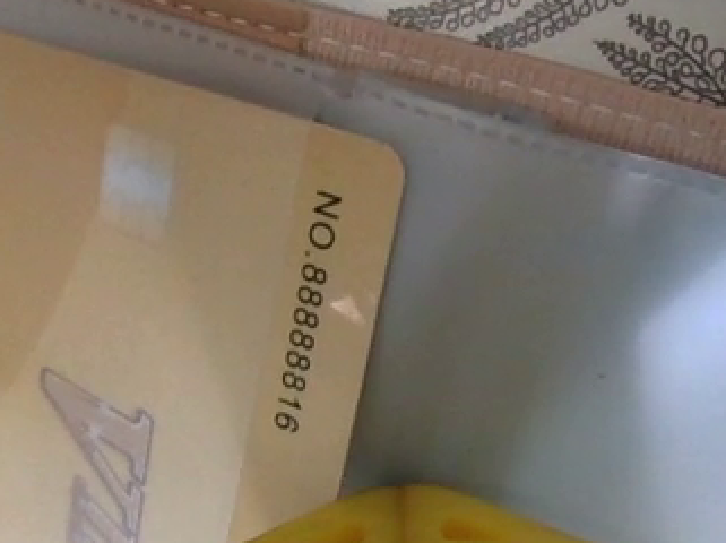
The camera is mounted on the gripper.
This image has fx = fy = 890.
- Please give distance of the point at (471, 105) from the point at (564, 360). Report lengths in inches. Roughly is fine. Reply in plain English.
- Roughly 1 in.
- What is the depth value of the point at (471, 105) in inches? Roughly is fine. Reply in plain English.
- That's 3 in.
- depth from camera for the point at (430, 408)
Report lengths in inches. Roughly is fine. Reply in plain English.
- 4 in or so.
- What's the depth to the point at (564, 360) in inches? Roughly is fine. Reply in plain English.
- Approximately 3 in.
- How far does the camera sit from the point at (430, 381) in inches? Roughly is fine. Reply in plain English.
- The point at (430, 381) sits about 4 in away.
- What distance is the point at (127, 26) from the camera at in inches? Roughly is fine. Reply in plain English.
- Roughly 4 in.
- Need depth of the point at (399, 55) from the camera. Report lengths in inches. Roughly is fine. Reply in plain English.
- I'd estimate 3 in.
